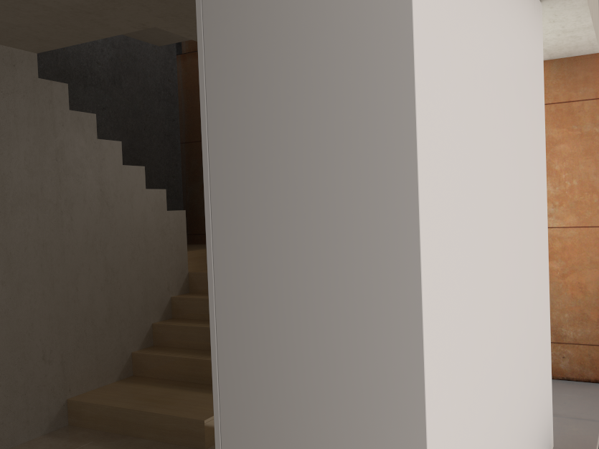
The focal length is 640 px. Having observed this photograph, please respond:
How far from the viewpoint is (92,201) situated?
454 cm

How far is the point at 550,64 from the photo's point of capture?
16.5 ft

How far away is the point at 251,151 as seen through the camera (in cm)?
166

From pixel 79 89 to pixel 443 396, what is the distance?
4797mm

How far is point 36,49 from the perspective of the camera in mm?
4049

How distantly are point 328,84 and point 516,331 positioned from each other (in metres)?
1.52

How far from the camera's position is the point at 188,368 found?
4610 millimetres

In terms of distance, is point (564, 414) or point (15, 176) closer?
point (15, 176)

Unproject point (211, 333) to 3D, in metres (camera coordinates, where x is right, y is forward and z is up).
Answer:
(-0.24, 1.74, -0.30)

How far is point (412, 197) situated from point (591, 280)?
13.3 ft

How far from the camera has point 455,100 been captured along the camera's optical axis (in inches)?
69.9

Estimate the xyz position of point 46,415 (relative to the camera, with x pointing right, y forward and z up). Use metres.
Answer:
(-1.66, 4.14, -1.26)

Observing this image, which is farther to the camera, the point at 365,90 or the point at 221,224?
the point at 221,224

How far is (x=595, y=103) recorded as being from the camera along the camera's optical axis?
193 inches

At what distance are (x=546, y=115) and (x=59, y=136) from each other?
367cm

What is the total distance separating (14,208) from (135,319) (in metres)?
1.36

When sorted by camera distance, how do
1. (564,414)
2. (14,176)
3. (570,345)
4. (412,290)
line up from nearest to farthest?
(412,290) → (14,176) → (564,414) → (570,345)

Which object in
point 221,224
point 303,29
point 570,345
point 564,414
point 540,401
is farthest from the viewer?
point 570,345

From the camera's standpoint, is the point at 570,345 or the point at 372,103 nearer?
the point at 372,103

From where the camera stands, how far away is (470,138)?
193 cm

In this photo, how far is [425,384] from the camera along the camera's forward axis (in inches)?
58.0

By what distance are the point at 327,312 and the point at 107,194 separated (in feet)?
11.4

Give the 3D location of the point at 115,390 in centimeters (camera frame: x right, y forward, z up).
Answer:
(-130, 446, -118)
